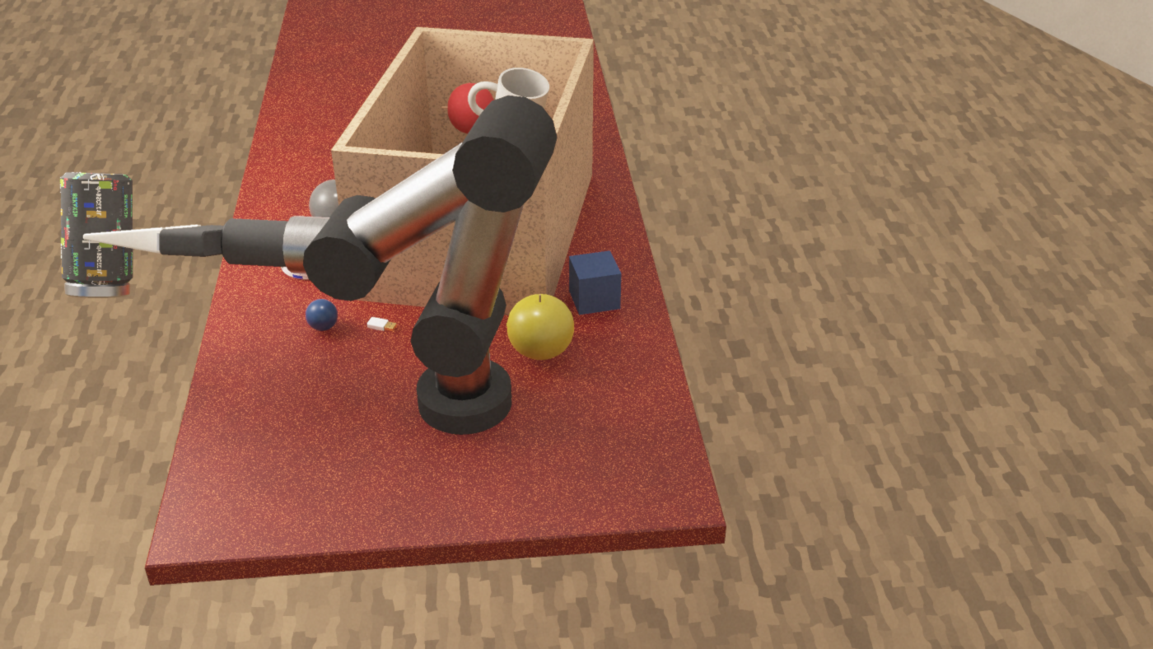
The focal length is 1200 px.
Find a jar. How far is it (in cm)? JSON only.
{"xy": [93, 215], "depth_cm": 132.7}
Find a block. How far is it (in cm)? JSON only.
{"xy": [595, 282], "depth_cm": 151.8}
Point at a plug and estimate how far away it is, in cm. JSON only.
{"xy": [381, 324], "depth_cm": 151.1}
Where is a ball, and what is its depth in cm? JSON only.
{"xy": [321, 315], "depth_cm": 148.7}
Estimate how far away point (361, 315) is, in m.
1.54
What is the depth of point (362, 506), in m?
1.26
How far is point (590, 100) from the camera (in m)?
1.73
